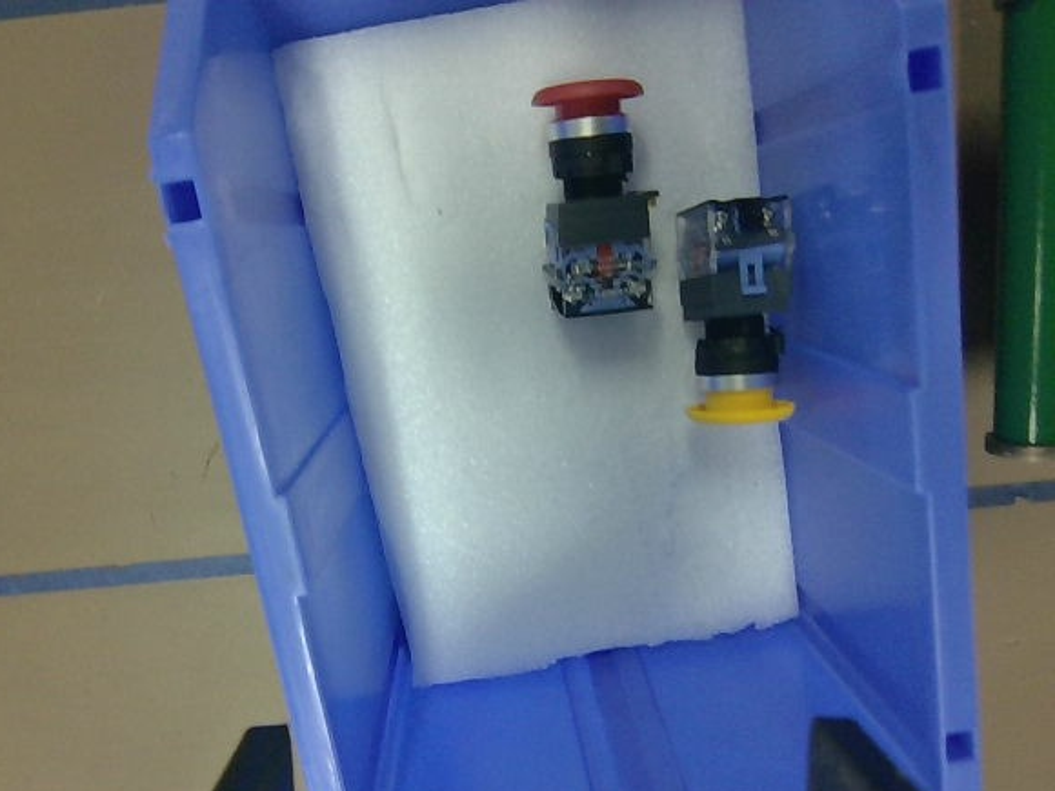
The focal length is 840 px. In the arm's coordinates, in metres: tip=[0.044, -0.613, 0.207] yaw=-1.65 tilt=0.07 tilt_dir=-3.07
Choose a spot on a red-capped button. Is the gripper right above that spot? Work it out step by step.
Red-capped button: at (601, 95)
Where the gripper would land: (507, 503)
Error right in the image ≈ 0.032 m
Error up in the image ≈ 0.147 m
Image right, in the arm's axes = (cos(yaw), sin(yaw)) = (cos(-1.65), sin(-1.65)) = (-0.079, -0.997)
Image up, in the arm's axes = (-sin(yaw), cos(yaw)) = (0.997, -0.079)
Move = error right × image right + error up × image up = 0.032 × (-0.079, -0.997) + 0.147 × (0.997, -0.079) = (0.144, -0.044) m
New position = tip + move = (0.044, -0.613) + (0.144, -0.044) = (0.188, -0.657) m
Distance to move = √(0.144² + (-0.044)²) = 0.151 m
Lined up (within 0.02 m)? 0.151 ≥ 0.02, so no
